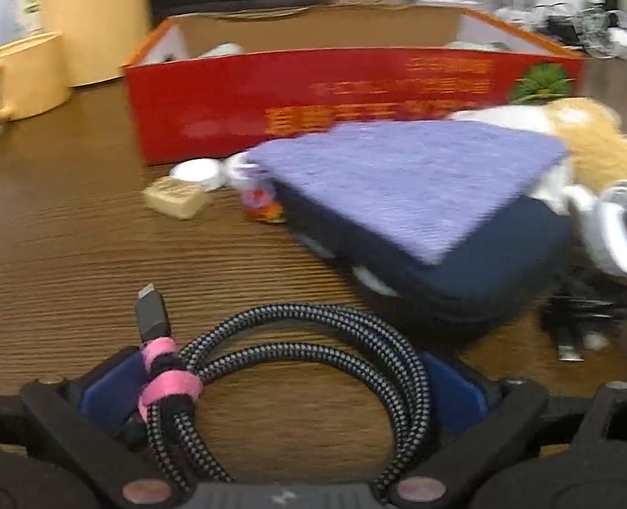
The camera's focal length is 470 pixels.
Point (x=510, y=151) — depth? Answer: About 7.0 in.
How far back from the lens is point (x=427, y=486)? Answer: I'd estimate 2.5 in.
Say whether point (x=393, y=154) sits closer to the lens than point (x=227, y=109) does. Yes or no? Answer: Yes
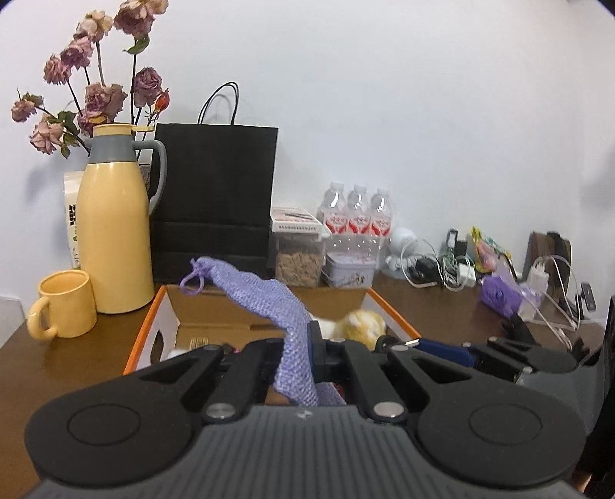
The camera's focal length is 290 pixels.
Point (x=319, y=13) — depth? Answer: About 20.9 in.
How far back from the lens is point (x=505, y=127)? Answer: I'd estimate 29.3 in.
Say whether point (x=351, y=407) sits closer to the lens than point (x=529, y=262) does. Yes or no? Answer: Yes
